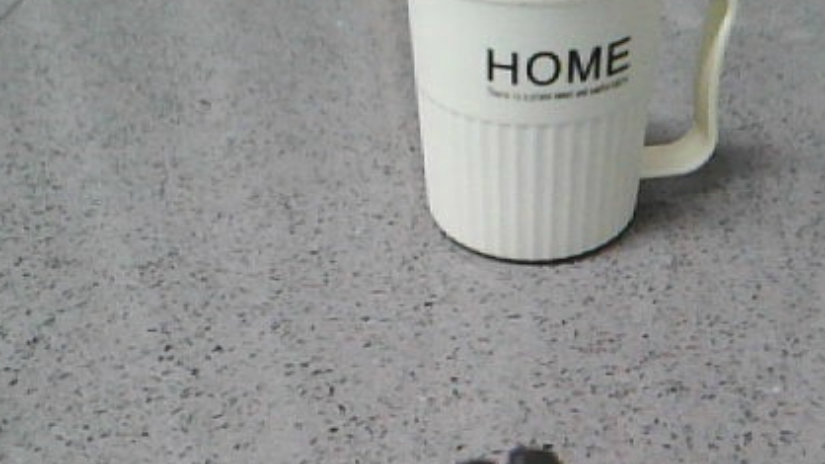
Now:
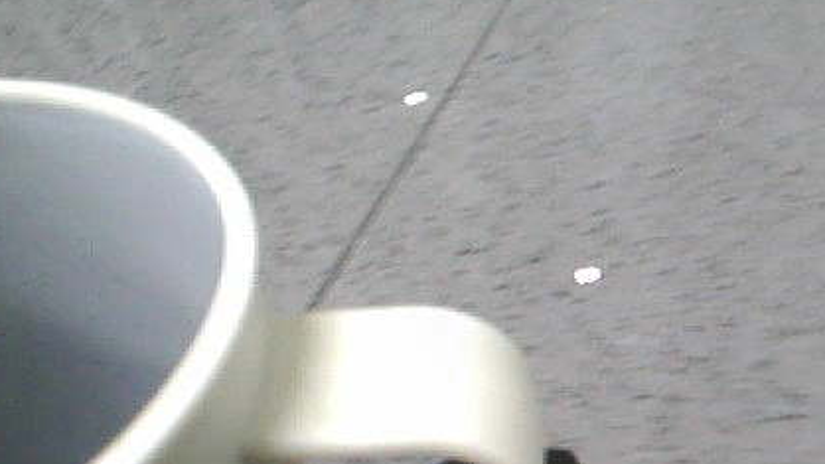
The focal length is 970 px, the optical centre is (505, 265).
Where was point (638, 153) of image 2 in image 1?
[144, 5]
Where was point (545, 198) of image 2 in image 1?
[88, 24]
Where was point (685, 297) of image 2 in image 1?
[164, 49]
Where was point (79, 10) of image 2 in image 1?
out of view
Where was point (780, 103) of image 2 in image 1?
out of view
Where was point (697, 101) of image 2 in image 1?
out of view
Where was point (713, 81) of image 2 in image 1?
out of view
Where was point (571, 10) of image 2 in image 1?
out of view
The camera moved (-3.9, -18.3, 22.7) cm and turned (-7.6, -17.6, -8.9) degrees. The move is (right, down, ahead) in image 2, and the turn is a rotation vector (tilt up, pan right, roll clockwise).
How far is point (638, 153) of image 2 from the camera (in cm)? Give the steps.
Match in image 1: (144, 5)
Lens distortion: small
With the camera's turn undone = (144, 5) rotated by (7.6, 17.6, 8.9) degrees = (501, -150)
Parallax in y = -150 - 153 = -303 px
Pixels from centre = -150 - 265 = -415 px
Depth = (focal length · move down - pixels from centre · move ahead) / parallax = (970 · (-18.3) - (-415) · 22.7) / (-303) = (-17751 - (-9420.5)) / (-303) = -8330.5 / (-303) = 27.5 cm
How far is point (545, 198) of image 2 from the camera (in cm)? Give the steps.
Match in image 1: (88, 24)
Lens distortion: small
With the camera's turn undone = (88, 24) rotated by (7.6, 17.6, 8.9) degrees = (447, -133)
Parallax in y = -133 - 198 = -331 px
Pixels from centre = -133 - 265 = -398 px
Depth = (focal length · move down - pixels from centre · move ahead) / parallax = (970 · (-18.3) - (-398) · 22.7) / (-331) = (-17751 - (-9034.6)) / (-331) = -8716.4 / (-331) = 26.3 cm
